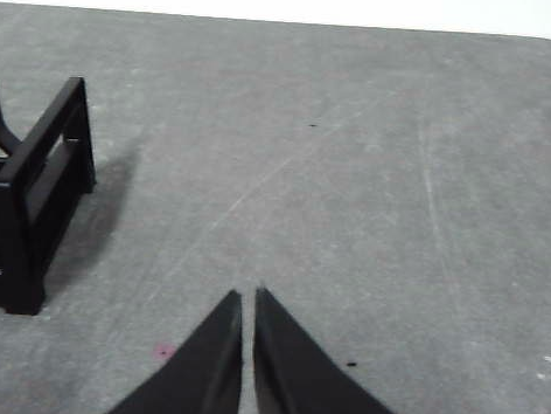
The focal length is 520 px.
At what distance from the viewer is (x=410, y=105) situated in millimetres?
506

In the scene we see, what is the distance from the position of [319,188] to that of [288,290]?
0.106 m

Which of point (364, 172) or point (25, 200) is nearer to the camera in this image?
point (25, 200)

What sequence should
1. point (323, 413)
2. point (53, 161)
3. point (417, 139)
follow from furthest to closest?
point (417, 139) > point (53, 161) > point (323, 413)

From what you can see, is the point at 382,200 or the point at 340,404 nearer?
the point at 340,404

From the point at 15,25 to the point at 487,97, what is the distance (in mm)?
524

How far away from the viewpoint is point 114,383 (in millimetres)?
238

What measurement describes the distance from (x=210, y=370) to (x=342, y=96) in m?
0.452

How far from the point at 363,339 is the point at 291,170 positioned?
157 millimetres

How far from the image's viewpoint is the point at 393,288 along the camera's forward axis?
1.000 feet

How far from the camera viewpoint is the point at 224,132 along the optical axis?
432 millimetres

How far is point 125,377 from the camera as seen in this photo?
240 millimetres

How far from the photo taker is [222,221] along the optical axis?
33.8cm

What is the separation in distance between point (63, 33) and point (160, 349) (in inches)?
18.07

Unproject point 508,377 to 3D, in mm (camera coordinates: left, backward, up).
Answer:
(-111, -264, -81)

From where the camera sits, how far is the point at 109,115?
43.8 centimetres

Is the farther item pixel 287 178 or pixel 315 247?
pixel 287 178

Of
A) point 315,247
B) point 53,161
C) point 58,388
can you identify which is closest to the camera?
point 58,388

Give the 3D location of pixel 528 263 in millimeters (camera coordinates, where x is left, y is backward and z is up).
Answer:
(-154, -334, -34)

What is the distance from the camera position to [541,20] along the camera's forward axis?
70.1 cm

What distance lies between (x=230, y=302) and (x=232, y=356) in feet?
0.055

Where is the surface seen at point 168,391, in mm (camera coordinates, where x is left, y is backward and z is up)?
(16, -80, -27)

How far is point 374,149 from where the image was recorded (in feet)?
1.420
